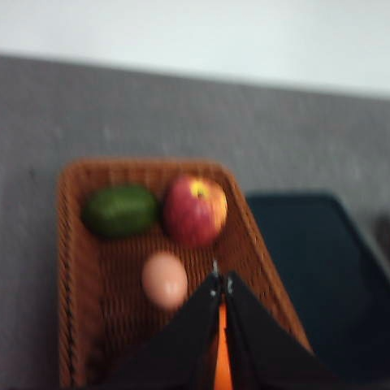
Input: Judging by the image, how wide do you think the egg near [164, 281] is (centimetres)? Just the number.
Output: 4.2
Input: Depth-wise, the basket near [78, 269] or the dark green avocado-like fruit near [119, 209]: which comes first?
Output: basket
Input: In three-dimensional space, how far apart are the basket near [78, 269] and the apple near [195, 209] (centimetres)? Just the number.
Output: 12.3
